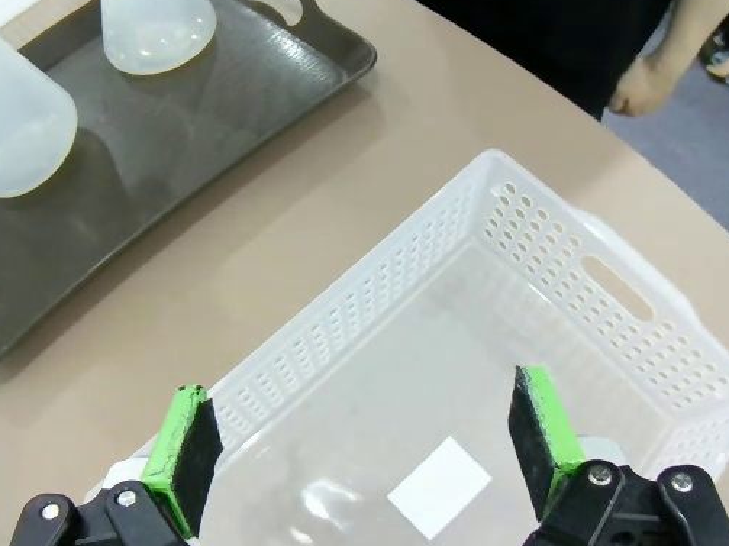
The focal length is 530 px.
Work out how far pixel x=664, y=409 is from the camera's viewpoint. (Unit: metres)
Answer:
Its depth is about 0.30 m.
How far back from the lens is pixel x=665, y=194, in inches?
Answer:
Looks like 15 in.
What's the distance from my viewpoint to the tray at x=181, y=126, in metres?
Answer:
The tray at x=181, y=126 sits about 0.39 m away.
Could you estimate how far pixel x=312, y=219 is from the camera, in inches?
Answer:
Close to 14 in.
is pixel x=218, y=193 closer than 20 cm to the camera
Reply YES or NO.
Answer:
NO
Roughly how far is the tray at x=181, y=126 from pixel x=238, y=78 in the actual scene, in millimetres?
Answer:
Best guess: 64 mm.
